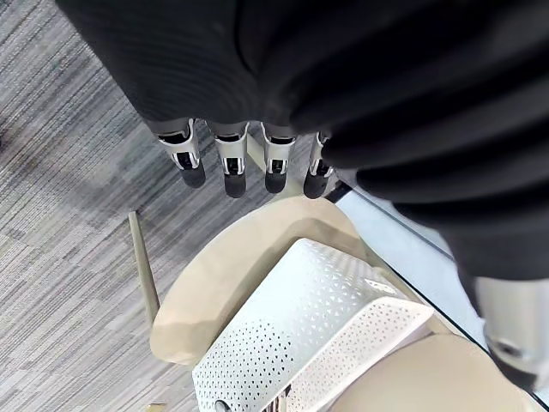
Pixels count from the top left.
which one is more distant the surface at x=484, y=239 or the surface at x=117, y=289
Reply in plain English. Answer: The surface at x=117, y=289 is farther.
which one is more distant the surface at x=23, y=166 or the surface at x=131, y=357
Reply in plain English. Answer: The surface at x=131, y=357 is farther.
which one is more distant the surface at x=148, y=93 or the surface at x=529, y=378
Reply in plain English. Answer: The surface at x=529, y=378 is farther.
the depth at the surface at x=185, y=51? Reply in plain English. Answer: I'd say 6.3cm.
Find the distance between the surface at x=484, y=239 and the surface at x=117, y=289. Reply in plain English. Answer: Somewhere around 104.7cm.
